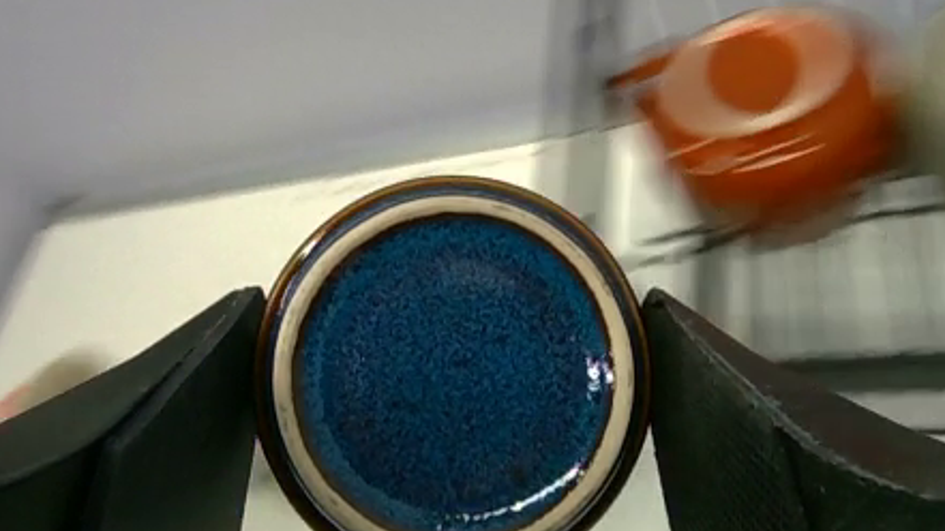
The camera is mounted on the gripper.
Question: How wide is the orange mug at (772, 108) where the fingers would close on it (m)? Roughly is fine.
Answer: approx. 0.08 meters

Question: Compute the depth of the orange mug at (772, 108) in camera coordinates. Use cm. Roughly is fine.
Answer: approx. 27 centimeters

